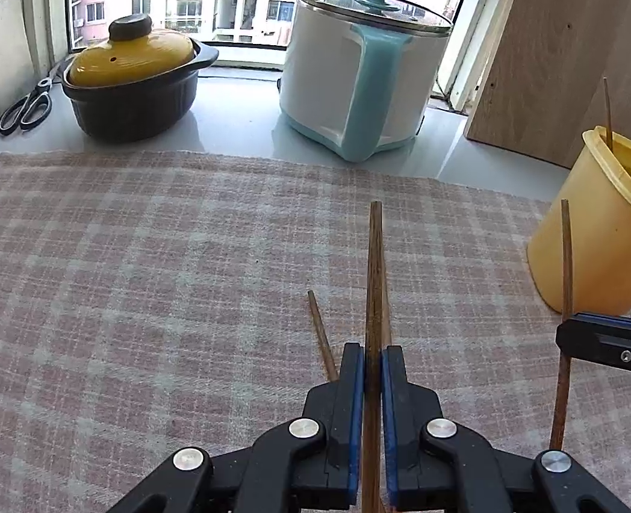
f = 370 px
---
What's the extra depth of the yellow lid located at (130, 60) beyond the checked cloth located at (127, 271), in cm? Around 4.3 cm
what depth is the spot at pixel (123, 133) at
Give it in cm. Around 33.8 cm
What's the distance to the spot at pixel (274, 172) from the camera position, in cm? Around 34.0 cm
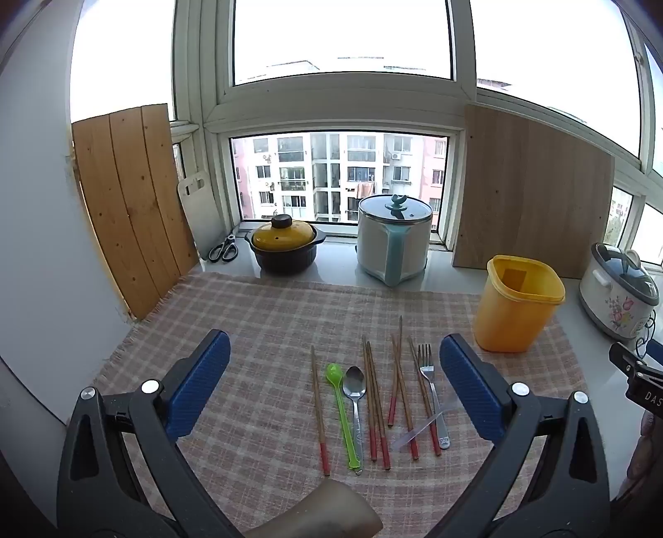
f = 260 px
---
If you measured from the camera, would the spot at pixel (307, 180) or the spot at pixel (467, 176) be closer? The spot at pixel (467, 176)
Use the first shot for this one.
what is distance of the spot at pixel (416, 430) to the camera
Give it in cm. Around 7.6 cm
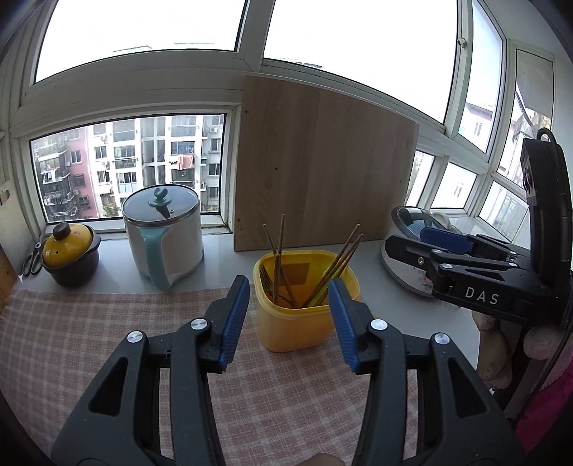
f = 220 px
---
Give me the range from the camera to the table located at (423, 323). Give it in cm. Around 41.1 cm
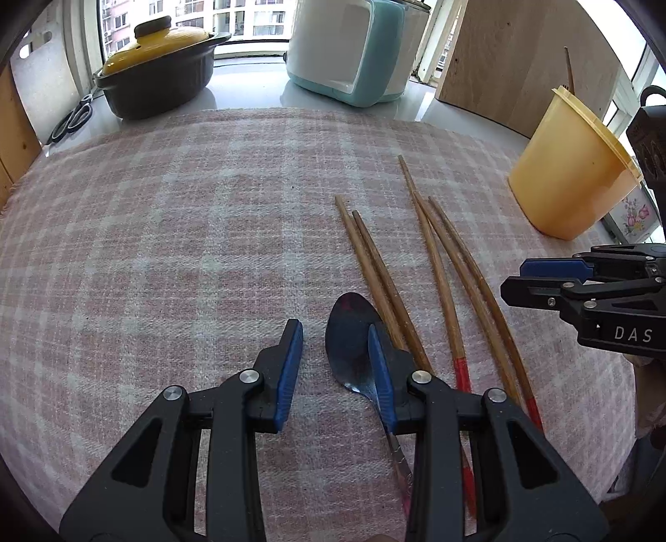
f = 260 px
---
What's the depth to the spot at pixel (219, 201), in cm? Around 15.8 cm
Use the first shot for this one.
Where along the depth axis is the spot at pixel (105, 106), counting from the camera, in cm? Around 30.0 cm
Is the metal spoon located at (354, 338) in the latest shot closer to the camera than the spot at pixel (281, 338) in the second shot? Yes
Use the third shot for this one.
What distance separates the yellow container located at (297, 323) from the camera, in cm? Around 26.1 cm
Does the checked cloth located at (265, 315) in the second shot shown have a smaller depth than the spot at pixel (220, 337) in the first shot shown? No
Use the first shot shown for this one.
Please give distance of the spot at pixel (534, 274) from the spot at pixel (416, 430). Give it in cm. Around 27.9 cm
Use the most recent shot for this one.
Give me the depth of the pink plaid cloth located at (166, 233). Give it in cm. Around 13.9 cm
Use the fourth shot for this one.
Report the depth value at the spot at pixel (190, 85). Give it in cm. Around 21.1 cm
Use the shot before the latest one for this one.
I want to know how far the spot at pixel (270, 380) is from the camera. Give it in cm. Around 27.9 cm
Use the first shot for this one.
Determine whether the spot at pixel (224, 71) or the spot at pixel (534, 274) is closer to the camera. The spot at pixel (534, 274)
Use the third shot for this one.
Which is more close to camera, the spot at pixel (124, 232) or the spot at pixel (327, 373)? The spot at pixel (327, 373)
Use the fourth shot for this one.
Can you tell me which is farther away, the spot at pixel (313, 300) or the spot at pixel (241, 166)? The spot at pixel (241, 166)
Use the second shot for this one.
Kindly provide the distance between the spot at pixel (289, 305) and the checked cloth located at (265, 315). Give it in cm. Around 5.1 cm
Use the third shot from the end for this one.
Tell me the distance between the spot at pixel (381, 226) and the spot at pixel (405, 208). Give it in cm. Around 8.8 cm
